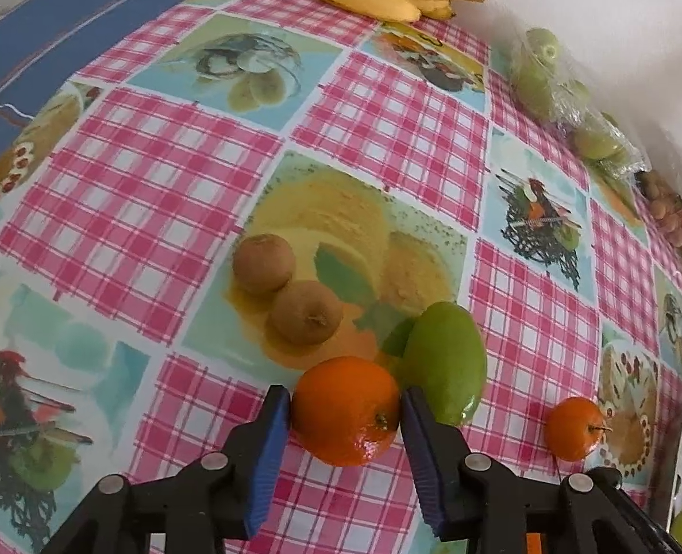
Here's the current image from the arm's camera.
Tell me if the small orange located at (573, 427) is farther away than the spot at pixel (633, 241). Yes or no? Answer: no
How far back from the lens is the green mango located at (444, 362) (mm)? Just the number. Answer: 127
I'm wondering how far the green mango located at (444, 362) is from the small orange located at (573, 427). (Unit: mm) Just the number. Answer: 92
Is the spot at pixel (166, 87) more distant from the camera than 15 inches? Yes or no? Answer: no
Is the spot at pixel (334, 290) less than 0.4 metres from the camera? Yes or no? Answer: yes
